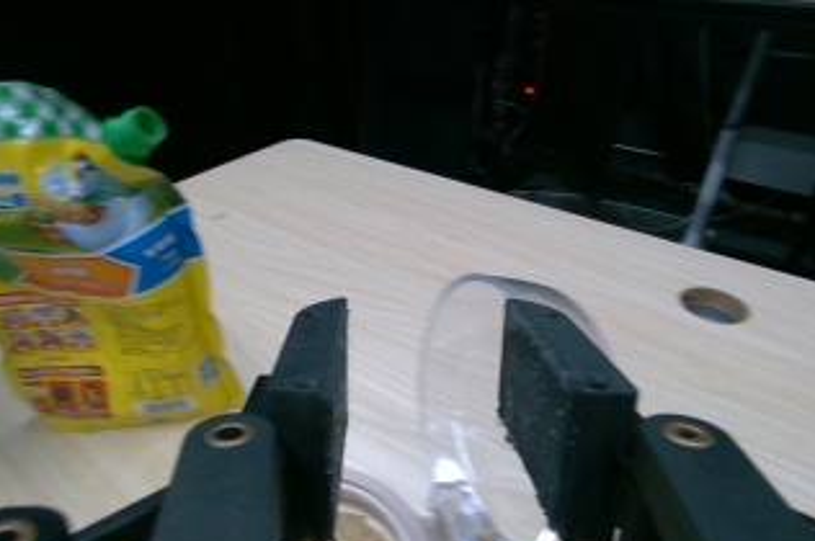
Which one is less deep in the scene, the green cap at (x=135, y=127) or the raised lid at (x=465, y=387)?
the raised lid
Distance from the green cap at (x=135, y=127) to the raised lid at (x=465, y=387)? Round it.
0.18 m
